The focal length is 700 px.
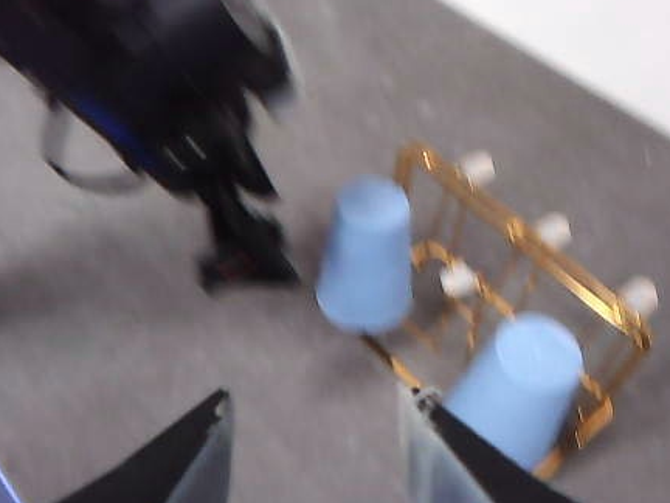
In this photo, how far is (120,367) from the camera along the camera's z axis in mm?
587

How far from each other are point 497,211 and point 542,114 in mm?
389

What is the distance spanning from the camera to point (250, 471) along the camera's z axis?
53.8cm

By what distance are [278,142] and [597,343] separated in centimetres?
39.4

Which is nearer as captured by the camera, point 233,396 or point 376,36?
point 233,396

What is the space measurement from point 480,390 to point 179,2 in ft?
1.014

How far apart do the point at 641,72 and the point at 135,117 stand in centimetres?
66.4

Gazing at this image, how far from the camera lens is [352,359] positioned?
61.0 centimetres

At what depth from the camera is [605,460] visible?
56.6cm

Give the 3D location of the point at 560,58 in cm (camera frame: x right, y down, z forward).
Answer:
(28.9, -24.8, 91.0)

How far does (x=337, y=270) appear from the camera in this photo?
21.00 inches

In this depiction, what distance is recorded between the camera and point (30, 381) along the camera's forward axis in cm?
57.3

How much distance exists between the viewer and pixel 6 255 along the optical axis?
25.72 inches

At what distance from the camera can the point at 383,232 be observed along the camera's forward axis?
0.497 metres

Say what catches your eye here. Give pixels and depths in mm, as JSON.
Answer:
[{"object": "rack", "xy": [518, 289], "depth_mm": 673}]

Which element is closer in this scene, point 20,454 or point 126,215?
point 20,454

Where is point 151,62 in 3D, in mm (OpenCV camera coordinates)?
(-95, -98, 367)

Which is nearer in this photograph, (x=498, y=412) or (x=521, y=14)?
(x=498, y=412)
